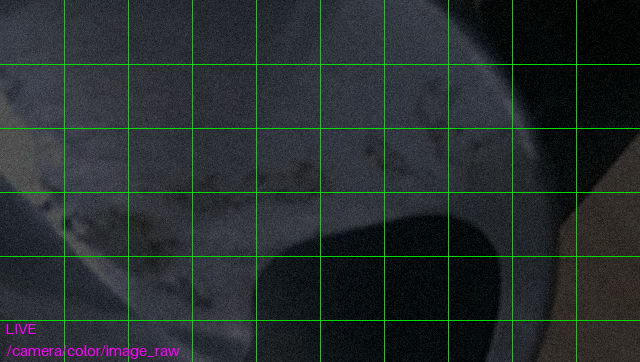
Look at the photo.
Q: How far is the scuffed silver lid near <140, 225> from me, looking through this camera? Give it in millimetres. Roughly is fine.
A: Roughly 76 mm from the viewpoint.
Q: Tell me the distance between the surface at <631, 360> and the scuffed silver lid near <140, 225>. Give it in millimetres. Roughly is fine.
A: 180 mm or so.
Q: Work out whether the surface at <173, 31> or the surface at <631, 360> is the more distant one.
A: The surface at <631, 360>, by depth.
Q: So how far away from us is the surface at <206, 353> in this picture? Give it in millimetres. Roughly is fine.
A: Close to 82 mm.
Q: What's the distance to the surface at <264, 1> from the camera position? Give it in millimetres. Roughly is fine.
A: Roughly 69 mm.
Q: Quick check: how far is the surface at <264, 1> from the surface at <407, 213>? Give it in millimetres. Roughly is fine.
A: Somewhere around 24 mm.
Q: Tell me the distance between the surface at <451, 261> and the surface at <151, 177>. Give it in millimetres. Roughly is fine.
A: That's roughly 30 mm.
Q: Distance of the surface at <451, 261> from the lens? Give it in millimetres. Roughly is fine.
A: The surface at <451, 261> sits about 80 mm away.
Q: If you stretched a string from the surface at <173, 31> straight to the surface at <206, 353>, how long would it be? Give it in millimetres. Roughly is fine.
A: 33 mm
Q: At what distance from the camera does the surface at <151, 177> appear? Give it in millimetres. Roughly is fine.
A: Looks like 75 mm.
